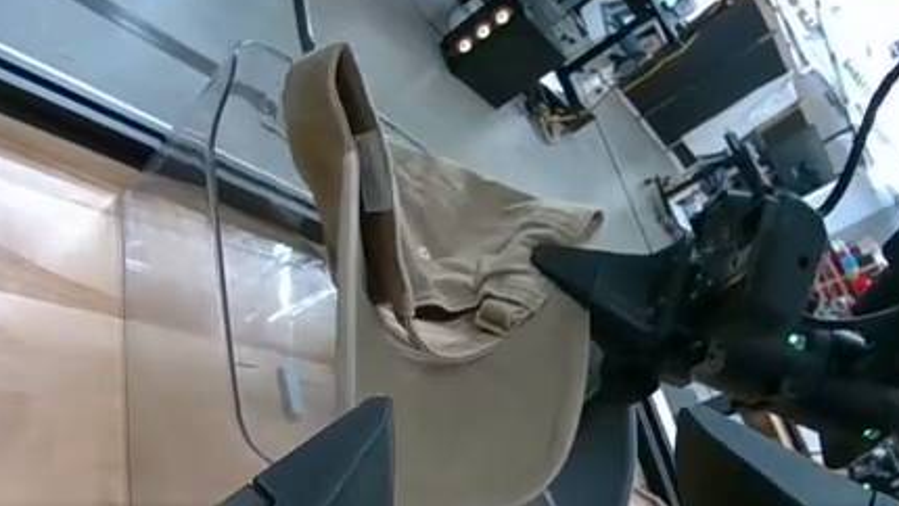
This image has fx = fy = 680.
1. Looking down the gripper's axis, how far ahead of the tips is the tan hat (centimeters)?
18.1
2. Tell me the sideways offset of the tan hat relative to the end effector. Measure in centimeters.
left 1.5
